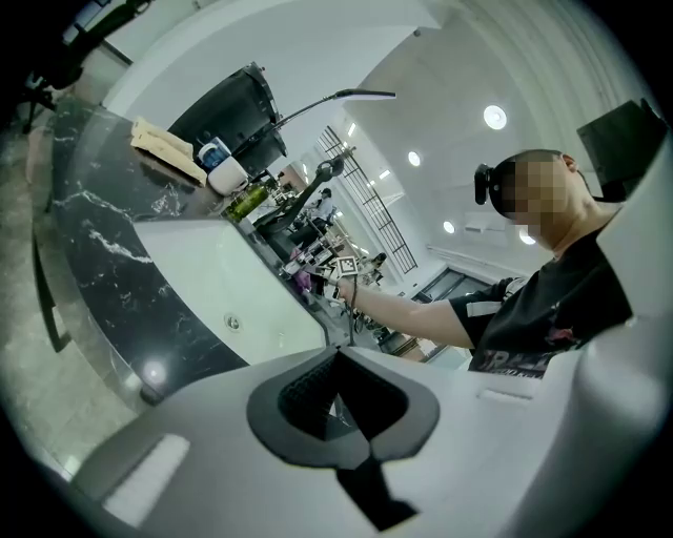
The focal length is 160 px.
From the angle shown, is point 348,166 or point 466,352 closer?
point 466,352

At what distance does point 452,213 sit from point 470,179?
1444mm

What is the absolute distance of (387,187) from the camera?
5.601 meters

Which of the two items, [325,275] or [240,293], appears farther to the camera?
[325,275]

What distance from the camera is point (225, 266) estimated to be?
0.260 meters

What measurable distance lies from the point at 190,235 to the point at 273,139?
1.789m

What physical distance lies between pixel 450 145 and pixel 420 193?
219.4 centimetres

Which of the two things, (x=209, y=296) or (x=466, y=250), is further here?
(x=466, y=250)

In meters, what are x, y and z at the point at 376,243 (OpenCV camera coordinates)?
(1.697, -1.047, 6.215)

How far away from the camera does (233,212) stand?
41.3 cm

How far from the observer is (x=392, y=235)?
616.3 cm

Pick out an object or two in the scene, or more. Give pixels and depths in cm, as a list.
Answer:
- sink (227, 278): 24.4 cm

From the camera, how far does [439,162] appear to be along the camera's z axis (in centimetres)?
367.9

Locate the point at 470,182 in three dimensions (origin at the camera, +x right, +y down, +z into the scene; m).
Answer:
(3.722, -2.391, 3.239)

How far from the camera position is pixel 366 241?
6.162 m

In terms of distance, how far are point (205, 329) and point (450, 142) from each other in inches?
214.85

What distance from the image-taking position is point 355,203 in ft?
18.703

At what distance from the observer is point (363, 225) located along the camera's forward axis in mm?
5942
